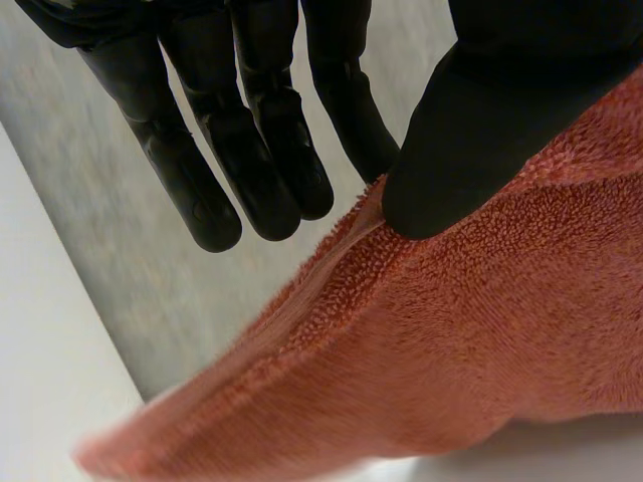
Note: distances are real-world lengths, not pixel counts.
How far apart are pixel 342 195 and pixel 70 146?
0.44 metres

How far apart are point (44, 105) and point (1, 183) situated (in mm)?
139

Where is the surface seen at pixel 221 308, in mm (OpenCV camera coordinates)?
(-171, 110, 670)

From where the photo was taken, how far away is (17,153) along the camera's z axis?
1.959 feet

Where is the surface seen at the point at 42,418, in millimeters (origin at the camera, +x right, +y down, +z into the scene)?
(-310, 193, 433)

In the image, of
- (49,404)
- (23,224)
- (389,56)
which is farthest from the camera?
(389,56)

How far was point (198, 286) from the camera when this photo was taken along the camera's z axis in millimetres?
661

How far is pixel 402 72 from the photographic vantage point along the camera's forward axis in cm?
67.4

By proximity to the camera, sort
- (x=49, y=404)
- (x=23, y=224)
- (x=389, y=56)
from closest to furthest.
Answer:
(x=49, y=404), (x=23, y=224), (x=389, y=56)

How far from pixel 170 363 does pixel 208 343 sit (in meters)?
0.07

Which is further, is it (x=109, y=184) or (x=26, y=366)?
(x=109, y=184)

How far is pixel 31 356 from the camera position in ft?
1.53

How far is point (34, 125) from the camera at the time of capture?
0.60 metres

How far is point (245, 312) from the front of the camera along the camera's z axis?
677 mm

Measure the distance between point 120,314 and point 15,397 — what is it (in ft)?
0.75

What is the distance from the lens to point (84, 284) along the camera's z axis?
2.069ft

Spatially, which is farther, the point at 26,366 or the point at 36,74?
the point at 36,74

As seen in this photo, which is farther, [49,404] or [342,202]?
[342,202]

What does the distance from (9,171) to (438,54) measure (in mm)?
702

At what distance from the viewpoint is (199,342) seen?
0.67 meters

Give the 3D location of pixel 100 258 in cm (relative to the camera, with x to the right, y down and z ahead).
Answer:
(-35.8, 2.3, 63.3)

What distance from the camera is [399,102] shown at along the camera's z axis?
67.8 centimetres

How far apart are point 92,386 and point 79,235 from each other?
0.24m
